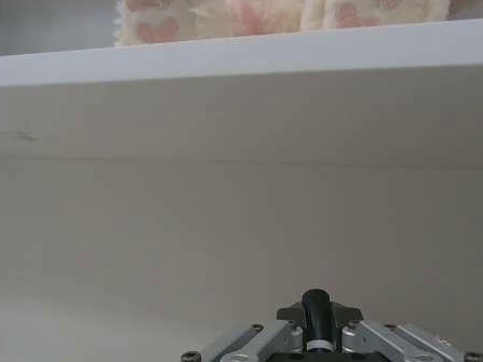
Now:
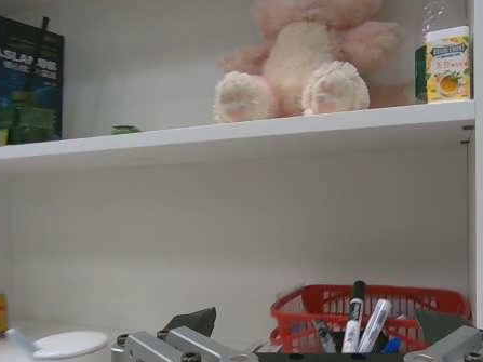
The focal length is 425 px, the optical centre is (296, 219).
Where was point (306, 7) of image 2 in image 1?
out of view
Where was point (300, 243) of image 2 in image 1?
[276, 305]
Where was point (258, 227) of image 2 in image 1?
[212, 270]
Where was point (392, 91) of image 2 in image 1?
hidden
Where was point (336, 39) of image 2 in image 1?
out of view
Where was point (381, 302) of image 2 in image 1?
out of view
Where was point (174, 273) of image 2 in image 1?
[77, 326]
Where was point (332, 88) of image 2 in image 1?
out of view
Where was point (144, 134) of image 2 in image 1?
out of view
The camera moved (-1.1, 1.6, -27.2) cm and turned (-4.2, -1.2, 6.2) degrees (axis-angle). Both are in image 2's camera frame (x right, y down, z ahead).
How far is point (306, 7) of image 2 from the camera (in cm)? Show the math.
In image 1: out of view, so can't triangulate
Depth ≈ 55.1 cm
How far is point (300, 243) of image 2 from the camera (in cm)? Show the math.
In image 1: (276, 305)
Lens distortion: small
Without the rotation = (276, 305) rotated by (4.2, 1.2, -6.2) degrees = (293, 274)
Parallax in y = 274 − 243 = 31 px
Pixels from centre = 274 − 219 = 55 px
Depth = (focal length × move down − pixels from centre × move ahead) / parallax = (425 × 1.6 − 55 × (-27.2)) / 31 = (680 − (-1496)) / 31 = 2176 / 31 = 70.2 cm
